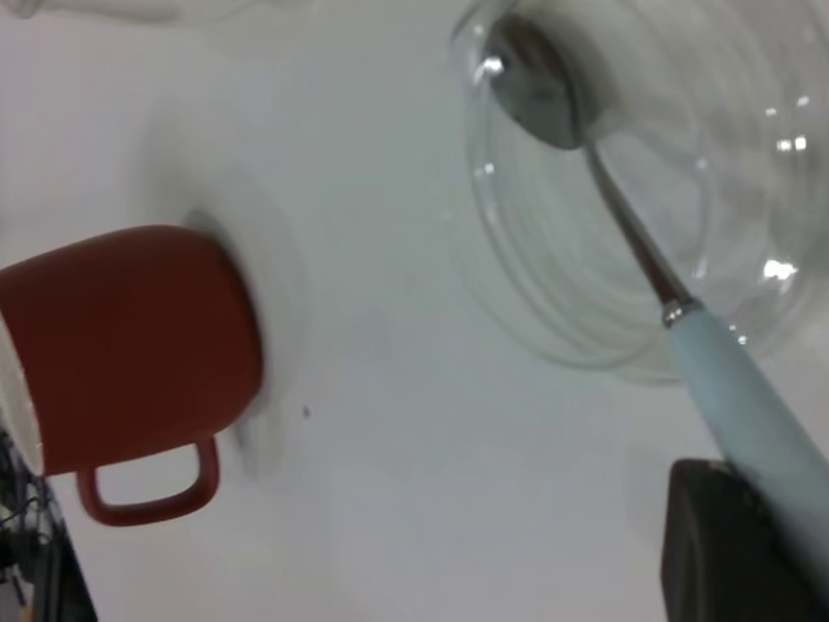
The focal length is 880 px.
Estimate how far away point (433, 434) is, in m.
0.27
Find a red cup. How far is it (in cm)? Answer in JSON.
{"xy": [119, 336], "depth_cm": 32.3}
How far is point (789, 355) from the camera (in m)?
0.16
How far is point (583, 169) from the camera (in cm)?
19.0
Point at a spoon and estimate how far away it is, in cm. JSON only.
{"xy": [541, 87], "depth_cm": 18.3}
